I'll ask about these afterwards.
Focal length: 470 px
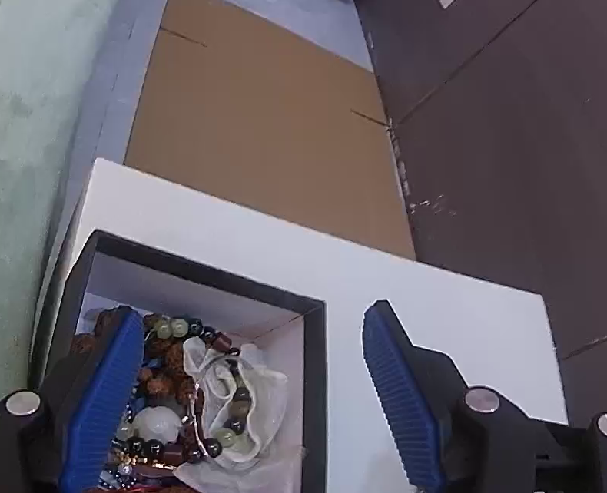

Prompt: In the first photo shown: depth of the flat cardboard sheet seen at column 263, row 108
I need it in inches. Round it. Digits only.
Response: 41

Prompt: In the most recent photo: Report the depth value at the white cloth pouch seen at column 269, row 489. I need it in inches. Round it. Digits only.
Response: 7

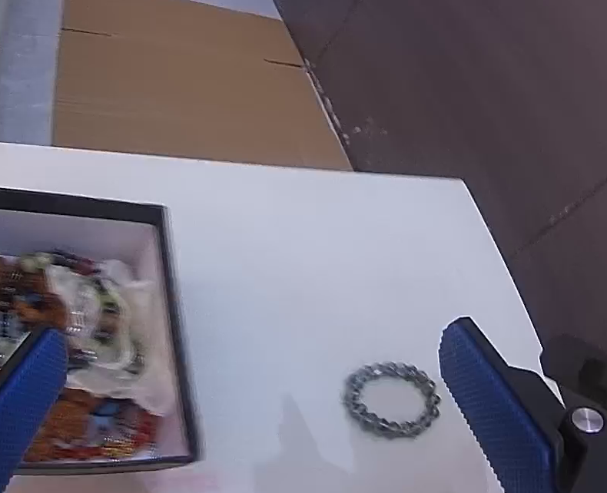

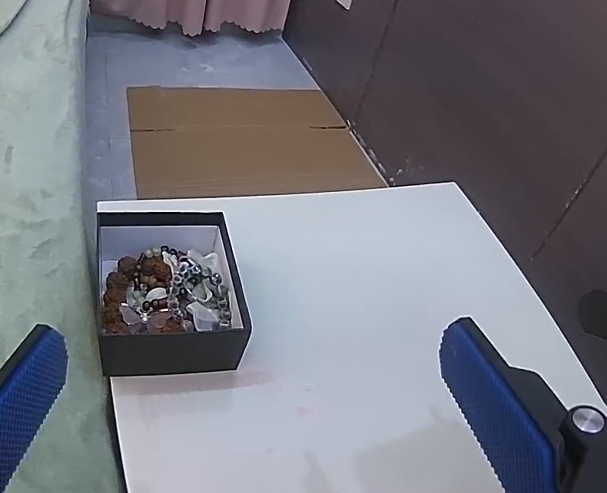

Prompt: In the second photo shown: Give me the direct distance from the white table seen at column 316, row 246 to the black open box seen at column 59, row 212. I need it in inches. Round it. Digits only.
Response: 7

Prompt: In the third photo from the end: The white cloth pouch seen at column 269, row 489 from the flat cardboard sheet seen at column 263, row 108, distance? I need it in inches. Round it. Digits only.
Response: 38

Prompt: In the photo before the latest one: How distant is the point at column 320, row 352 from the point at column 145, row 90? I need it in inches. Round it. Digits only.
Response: 33

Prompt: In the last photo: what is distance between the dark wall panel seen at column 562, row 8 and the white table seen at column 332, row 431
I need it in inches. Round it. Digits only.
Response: 33

